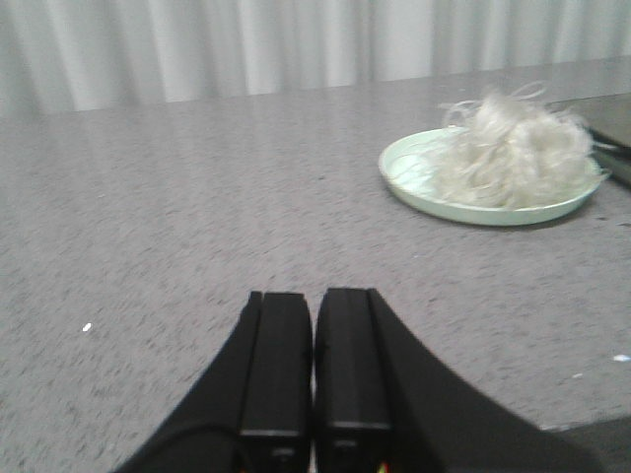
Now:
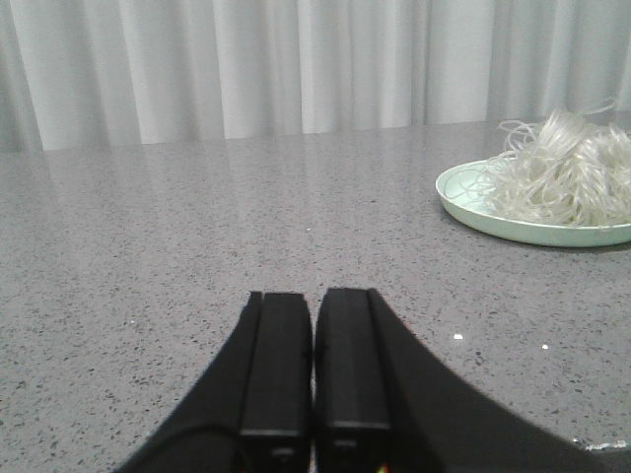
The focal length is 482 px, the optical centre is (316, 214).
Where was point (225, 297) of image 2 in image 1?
[178, 296]
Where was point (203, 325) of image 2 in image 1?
[159, 328]
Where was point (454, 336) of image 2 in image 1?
hidden
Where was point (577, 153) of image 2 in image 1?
[509, 138]
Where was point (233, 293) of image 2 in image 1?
[186, 290]
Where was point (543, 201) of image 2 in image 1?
[480, 184]
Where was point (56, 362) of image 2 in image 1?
[13, 380]
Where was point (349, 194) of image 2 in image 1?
[297, 170]
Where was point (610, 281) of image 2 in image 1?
[537, 261]
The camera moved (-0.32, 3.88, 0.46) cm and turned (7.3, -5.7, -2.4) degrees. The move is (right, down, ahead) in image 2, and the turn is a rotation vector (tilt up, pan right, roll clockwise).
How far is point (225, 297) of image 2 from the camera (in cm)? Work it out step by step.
Same point in image 1: (178, 296)
Lens distortion: small
Without the rotation = (178, 296) rotated by (-7.3, 5.7, 2.4) degrees = (221, 353)
Disparity in y = 353 - 297 = 56 px
Pixels from centre = 353 - 214 = 139 px
Depth = (focal length × move down - pixels from centre × move ahead) / disparity = (482 × 3.88 - 139 × 0.46) / 56 = (1870.16 - 63.94) / 56 = 1806.22 / 56 = 32.3 cm
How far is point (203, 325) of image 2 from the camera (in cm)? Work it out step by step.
Same point in image 1: (159, 328)
Lens distortion: small
Without the rotation = (159, 328) rotated by (-7.3, 5.7, 2.4) degrees = (200, 385)
Disparity in y = 385 - 325 = 60 px
Pixels from centre = 385 - 214 = 171 px
Depth = (focal length × move down - pixels from centre × move ahead) / disparity = (482 × 3.88 - 171 × 0.46) / 60 = (1870.16 - 78.66) / 60 = 1791.5 / 60 = 29.9 cm
